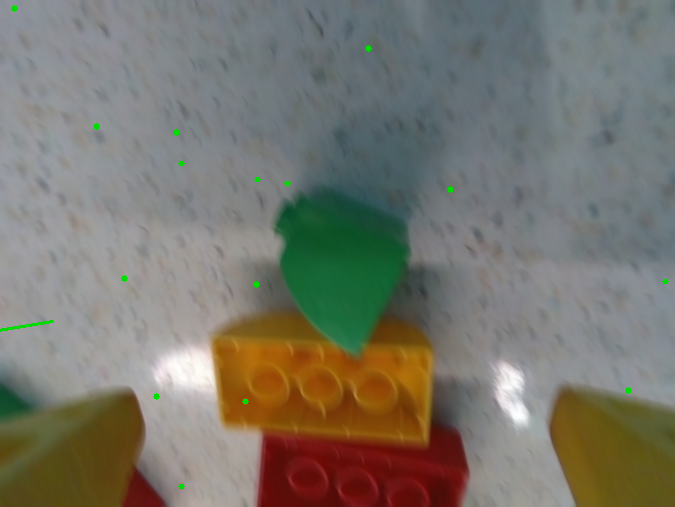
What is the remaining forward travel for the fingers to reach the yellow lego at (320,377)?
Looks like 29 millimeters.
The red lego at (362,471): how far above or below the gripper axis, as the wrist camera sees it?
Should be 43 millimeters down.
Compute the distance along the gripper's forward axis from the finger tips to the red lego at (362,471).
It's 17 millimeters.
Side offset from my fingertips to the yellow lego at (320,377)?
About 7 millimeters left, I think.
